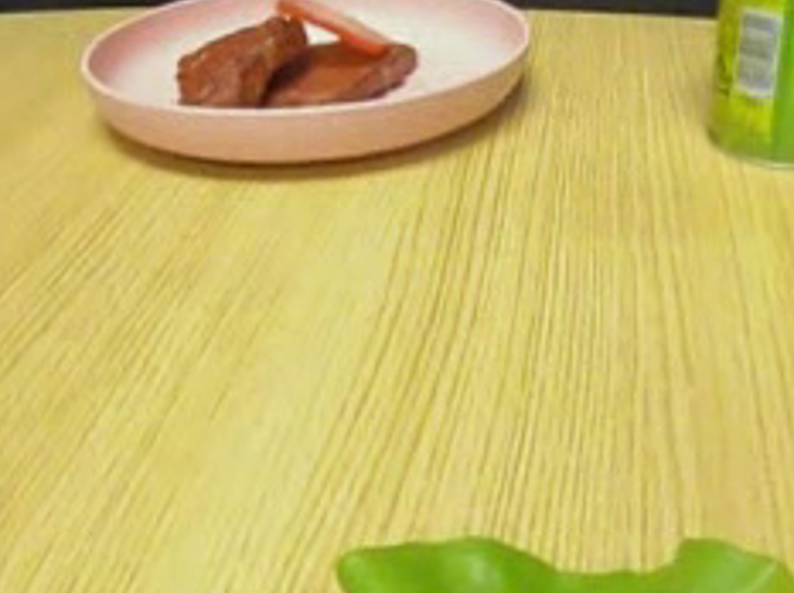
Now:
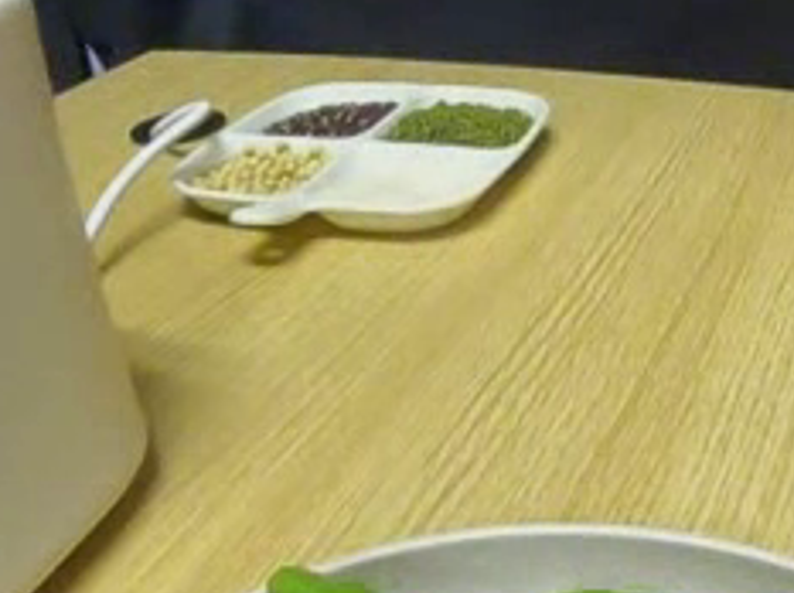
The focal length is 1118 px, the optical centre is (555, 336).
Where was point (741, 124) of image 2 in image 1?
[89, 41]
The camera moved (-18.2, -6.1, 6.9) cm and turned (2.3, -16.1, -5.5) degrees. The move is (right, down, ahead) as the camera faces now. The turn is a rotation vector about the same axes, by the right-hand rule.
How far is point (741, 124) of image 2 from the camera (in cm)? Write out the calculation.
Same point in image 1: (89, 41)
Lens distortion: too large to triangulate
Depth by eye ≈ 59.9 cm
